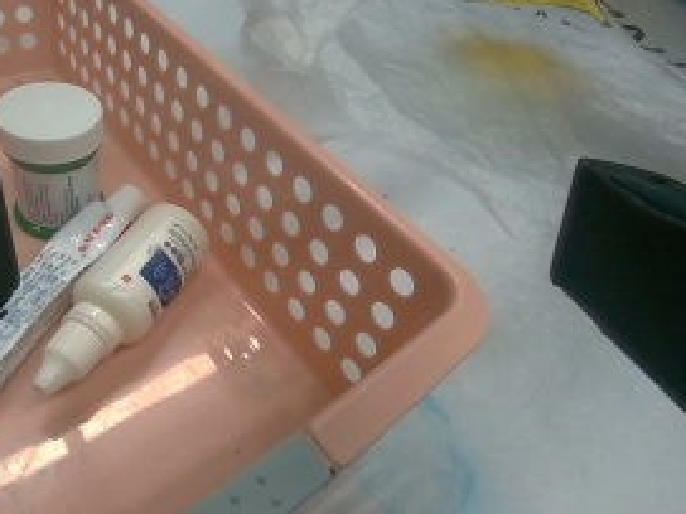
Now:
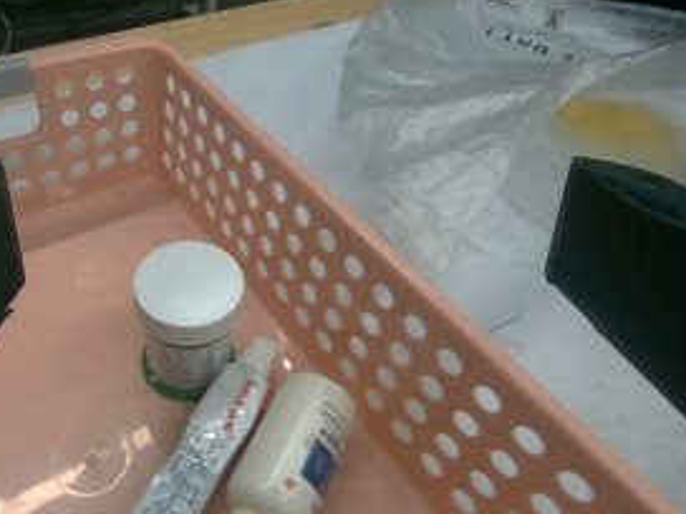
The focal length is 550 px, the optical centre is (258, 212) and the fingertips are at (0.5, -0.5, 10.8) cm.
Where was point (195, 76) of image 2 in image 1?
out of view
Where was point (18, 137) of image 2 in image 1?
out of view
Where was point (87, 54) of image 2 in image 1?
out of view
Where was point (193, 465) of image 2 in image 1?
[43, 275]
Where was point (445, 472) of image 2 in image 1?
[281, 284]
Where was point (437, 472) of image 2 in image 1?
[276, 288]
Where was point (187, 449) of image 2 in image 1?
[40, 263]
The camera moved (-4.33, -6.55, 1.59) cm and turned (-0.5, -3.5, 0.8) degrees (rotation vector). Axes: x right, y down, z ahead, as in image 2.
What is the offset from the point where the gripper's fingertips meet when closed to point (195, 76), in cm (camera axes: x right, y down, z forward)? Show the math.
Match in image 1: out of view, so can't triangulate
Depth by eye ≈ 24.9 cm
Right of the camera = (x − centre x) × depth / focal length = (195 − 258) × 24.9 / 550 = -2.9 cm
Down from the camera = (y − centre y) × depth / focal length = (76 − 212) × 24.9 / 550 = -6.2 cm
From the fingertips = (right, down, depth) − fingertips = (-2.9, -6.2, 24.9) − (0.5, -0.5, 10.8) = (-3.4, -5.7, 14.1) cm
Would the fingertips close on that exact spot? no
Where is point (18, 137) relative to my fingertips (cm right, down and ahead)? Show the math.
Match in image 1: out of view, so can't triangulate
Depth by eye ≈ 25.6 cm
Right of the camera = (x − centre x) × depth / focal length = (18 − 258) × 25.6 / 550 = -11.2 cm
Down from the camera = (y − centre y) × depth / focal length = (137 − 212) × 25.6 / 550 = -3.5 cm
From the fingertips = (right, down, depth) − fingertips = (-11.2, -3.5, 25.6) − (0.5, -0.5, 10.8) = (-11.7, -3.0, 14.8) cm
Would the fingertips close on that exact spot? no
